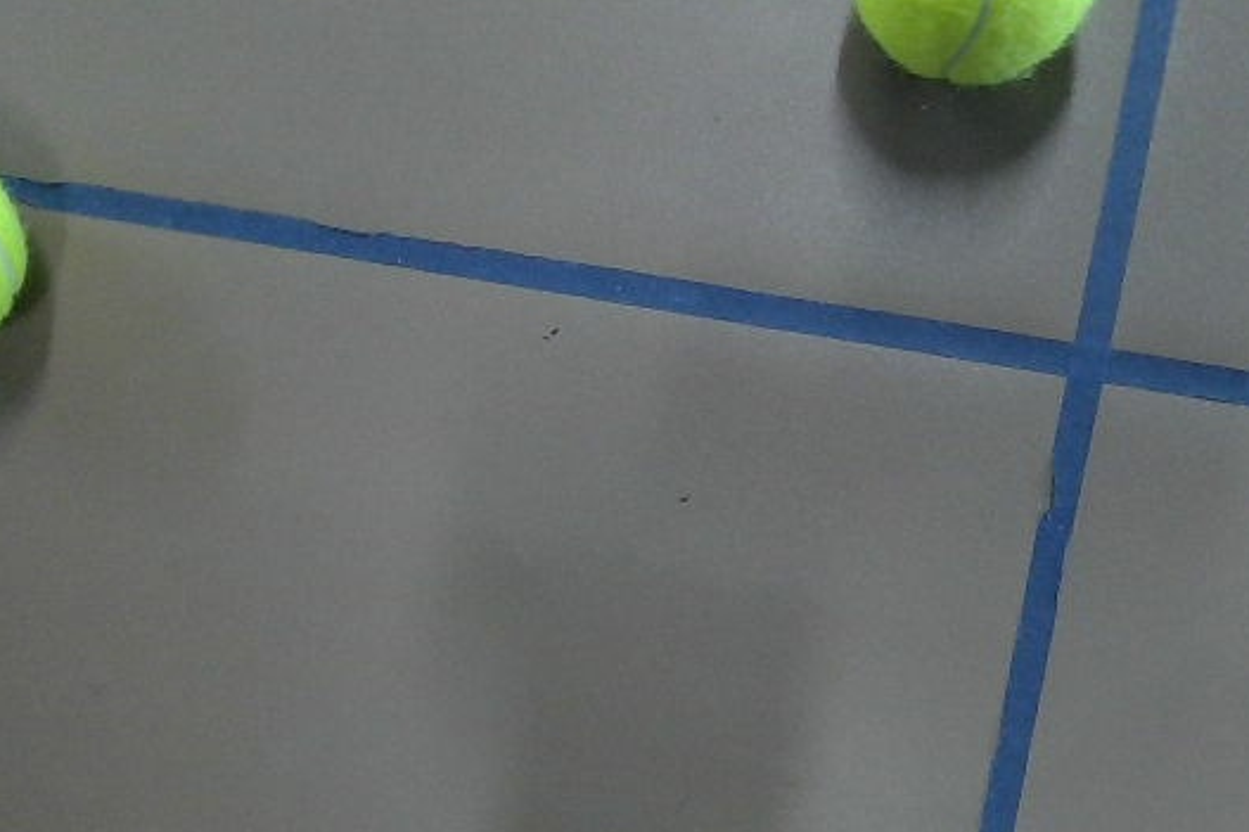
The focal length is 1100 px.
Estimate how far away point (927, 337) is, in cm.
32.4
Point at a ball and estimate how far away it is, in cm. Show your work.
Pixel: (965, 32)
Edges: (868, 32), (1074, 32)
Span in pixels = 1074 - 868 = 206 px
Physical span ≈ 5.3 cm
Depth = focal length * physical span / span in pixels = 1100 * 5.3 / 206 = 28.3 cm
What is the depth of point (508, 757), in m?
0.340
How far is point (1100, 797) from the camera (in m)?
0.321
